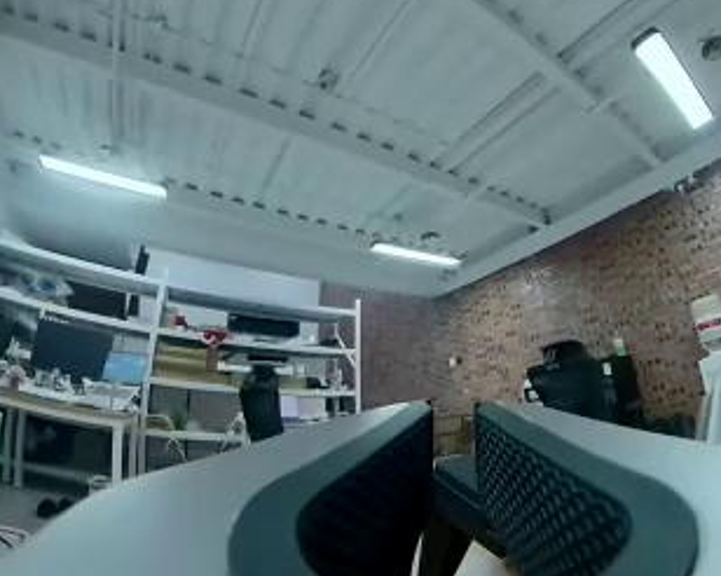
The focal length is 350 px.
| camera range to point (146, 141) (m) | 2.89 |
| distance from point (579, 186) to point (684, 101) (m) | 1.70 |
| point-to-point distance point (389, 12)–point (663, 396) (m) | 3.96 |
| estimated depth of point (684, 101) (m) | 1.58 |
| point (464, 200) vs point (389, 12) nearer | point (389, 12) |
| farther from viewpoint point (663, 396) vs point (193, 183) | point (193, 183) |
